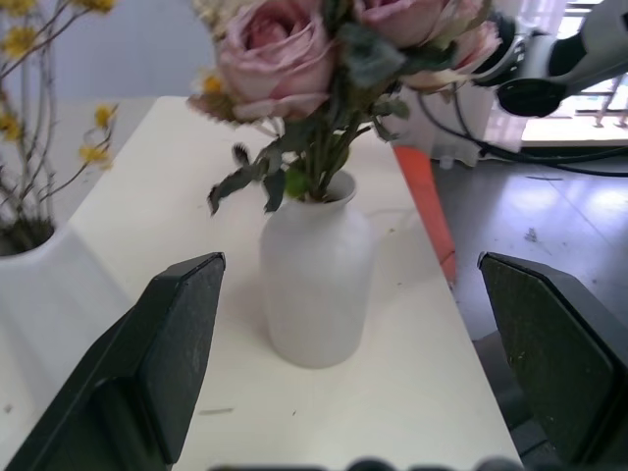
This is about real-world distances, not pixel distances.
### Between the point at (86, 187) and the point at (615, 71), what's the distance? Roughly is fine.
Just about 52 cm.

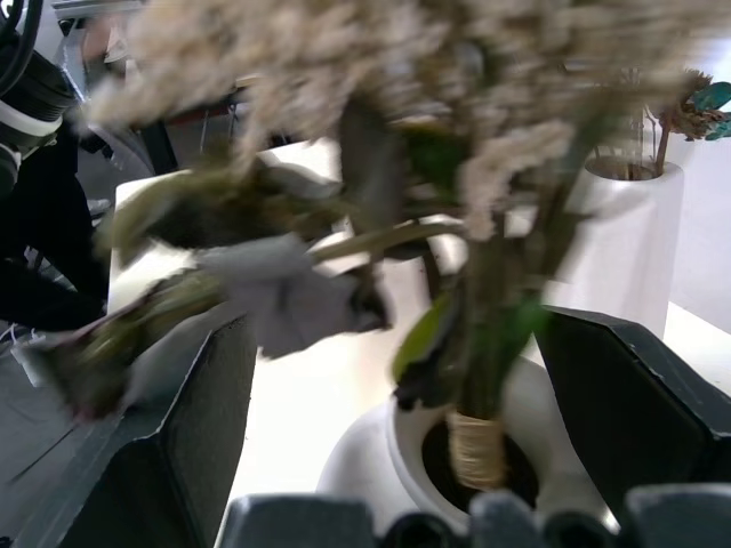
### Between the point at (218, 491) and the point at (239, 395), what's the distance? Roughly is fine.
Just about 2 cm.

